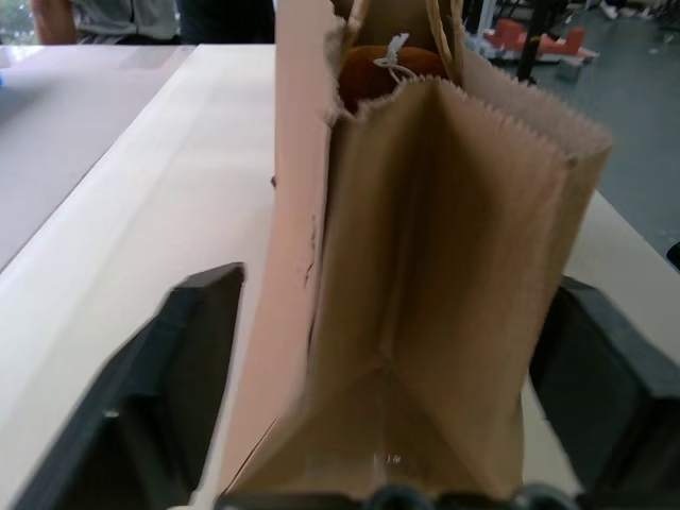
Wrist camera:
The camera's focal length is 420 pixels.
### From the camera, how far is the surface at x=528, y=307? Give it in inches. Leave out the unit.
2.6

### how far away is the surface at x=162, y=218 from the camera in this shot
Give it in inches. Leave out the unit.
10.5

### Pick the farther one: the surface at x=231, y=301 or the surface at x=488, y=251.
surface at x=231, y=301

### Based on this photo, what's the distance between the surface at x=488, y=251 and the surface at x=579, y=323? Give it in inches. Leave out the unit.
0.9

